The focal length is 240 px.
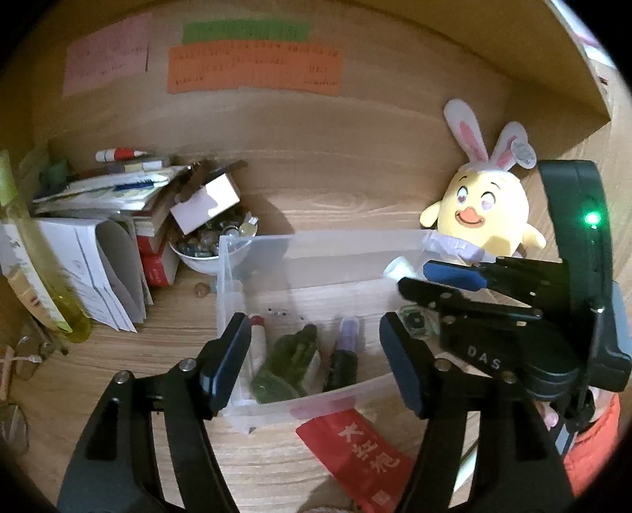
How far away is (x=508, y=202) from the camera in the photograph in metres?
0.25

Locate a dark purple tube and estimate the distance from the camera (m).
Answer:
(344, 347), 0.202 m

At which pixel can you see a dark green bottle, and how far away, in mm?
[288, 367], 152 mm

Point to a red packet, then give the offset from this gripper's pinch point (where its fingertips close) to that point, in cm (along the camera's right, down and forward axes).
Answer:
[356,454], offset (3.1, 11.8, 0.7)

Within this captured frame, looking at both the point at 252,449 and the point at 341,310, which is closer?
the point at 252,449

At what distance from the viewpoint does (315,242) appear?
0.25 metres

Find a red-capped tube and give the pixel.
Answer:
(257, 336)

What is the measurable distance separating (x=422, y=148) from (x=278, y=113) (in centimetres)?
21.9

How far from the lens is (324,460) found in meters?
0.13

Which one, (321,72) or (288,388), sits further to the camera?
(321,72)

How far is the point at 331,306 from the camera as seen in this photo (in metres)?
0.27

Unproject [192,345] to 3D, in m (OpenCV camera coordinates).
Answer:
(-0.121, 0.089, 0.205)

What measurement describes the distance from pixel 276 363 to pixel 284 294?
0.404 ft

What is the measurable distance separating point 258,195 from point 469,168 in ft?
1.02

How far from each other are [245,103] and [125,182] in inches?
6.30

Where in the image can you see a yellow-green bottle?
(40, 257)

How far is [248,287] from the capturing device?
0.26 m

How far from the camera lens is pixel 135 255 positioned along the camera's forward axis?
192 mm

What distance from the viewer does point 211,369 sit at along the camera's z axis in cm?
7.3

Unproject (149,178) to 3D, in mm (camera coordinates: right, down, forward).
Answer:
(-147, -67, 170)

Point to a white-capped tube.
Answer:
(399,270)

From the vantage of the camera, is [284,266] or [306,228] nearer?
[284,266]

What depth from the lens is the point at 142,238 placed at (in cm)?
19.5
